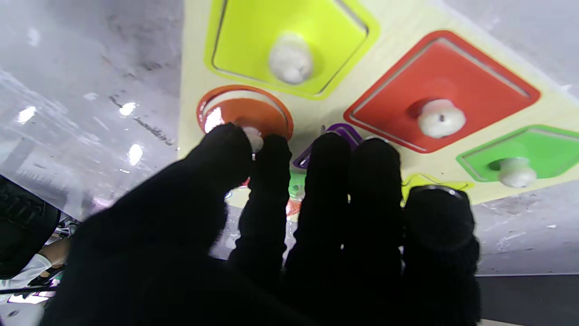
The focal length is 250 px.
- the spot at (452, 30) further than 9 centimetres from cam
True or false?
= false
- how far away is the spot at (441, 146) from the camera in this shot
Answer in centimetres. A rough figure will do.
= 11
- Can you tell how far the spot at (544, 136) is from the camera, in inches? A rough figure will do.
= 4
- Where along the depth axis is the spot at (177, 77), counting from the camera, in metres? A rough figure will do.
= 0.10
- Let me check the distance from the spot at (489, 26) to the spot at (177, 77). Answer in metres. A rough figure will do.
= 0.11
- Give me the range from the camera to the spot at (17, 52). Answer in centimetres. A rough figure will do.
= 11
